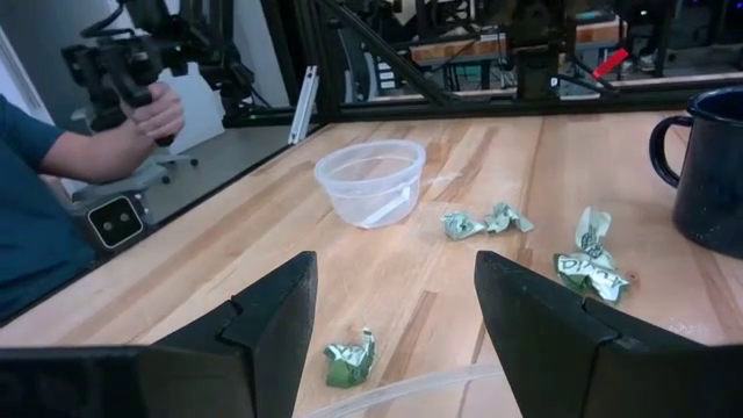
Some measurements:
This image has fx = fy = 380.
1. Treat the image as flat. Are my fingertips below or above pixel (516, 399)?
above
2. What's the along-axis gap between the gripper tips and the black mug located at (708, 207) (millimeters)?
140
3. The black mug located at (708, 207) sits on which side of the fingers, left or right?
right
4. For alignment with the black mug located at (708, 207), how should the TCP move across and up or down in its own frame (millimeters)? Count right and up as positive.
217, -32
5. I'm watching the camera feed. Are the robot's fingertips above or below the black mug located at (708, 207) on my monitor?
below
